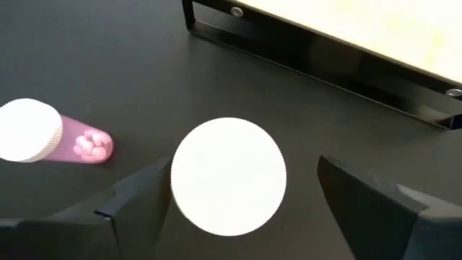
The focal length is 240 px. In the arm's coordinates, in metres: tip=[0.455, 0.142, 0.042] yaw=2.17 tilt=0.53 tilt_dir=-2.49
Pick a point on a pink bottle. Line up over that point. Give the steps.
Pink bottle: at (43, 133)
Spot straight below the gripper: (252, 170)
Error right in the picture ≈ -0.086 m
Error up in the picture ≈ 0.014 m
Picture right, in the arm's axes = (cos(yaw), sin(yaw)) = (cos(2.17), sin(2.17)) = (-0.564, 0.826)
Picture up, in the arm's axes = (-sin(yaw), cos(yaw)) = (-0.826, -0.564)
Move = error right * picture right + error up * picture up = -0.086 * (-0.564, 0.826) + 0.014 * (-0.826, -0.564) = (0.037, -0.079) m
Goal = tip + move = (0.455, 0.142) + (0.037, -0.079) = (0.492, 0.063) m
Length of the move = sqrt(0.037^2 + (-0.079)^2) = 0.087 m
Lined up before the move (within 0.02 m)? 0.087 >= 0.02, so no
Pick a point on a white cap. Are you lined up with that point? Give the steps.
White cap: at (227, 175)
Spot straight below the gripper: (252, 170)
Error right in the picture ≈ -0.011 m
Error up in the picture ≈ -0.001 m
Picture right, in the arm's axes = (cos(yaw), sin(yaw)) = (cos(2.17), sin(2.17)) = (-0.564, 0.826)
Picture up, in the arm's axes = (-sin(yaw), cos(yaw)) = (-0.826, -0.564)
Move = error right * picture right + error up * picture up = -0.011 * (-0.564, 0.826) + (-0.001) * (-0.826, -0.564) = (0.007, -0.009) m
Goal = tip + move = (0.455, 0.142) + (0.007, -0.009) = (0.462, 0.133) m
Length of the move = sqrt(0.007^2 + (-0.009)^2) = 0.011 m
Lined up (within 0.02 m)? 0.011 < 0.02, so yes
